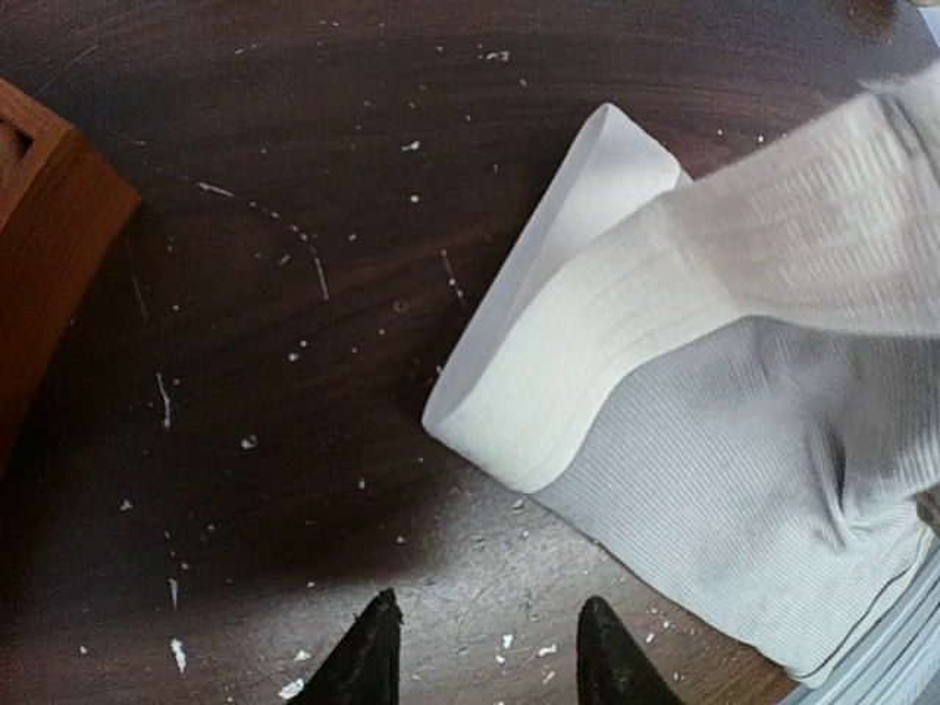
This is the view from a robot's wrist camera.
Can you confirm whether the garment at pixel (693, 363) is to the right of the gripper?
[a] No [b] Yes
b

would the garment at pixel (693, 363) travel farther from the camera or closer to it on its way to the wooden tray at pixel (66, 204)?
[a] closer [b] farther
a

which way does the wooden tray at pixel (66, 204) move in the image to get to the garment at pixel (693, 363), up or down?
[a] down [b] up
a

